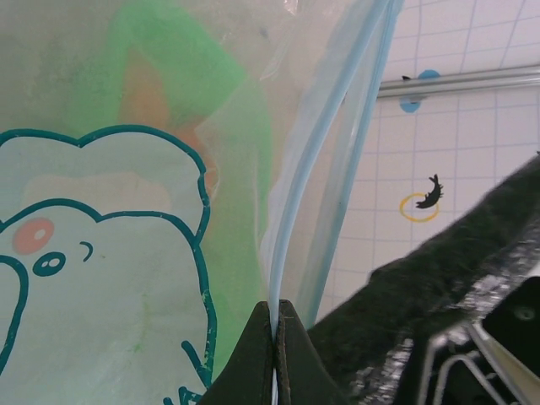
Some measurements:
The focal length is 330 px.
> closest to cam between the spot at pixel (517, 146) and the spot at pixel (432, 305)?
the spot at pixel (432, 305)
> closest to cam between the spot at pixel (110, 282) and the spot at pixel (399, 137)?
the spot at pixel (110, 282)
> closest to cam between the spot at pixel (93, 121) and the spot at pixel (515, 150)?
the spot at pixel (93, 121)
> Quick sanity check: the spot at pixel (103, 167) more than 15 centimeters out from the camera?
yes
> Give an estimate of the distance between the spot at pixel (432, 305) and the spot at pixel (399, 137). Roughly is fine.
about 76 centimeters
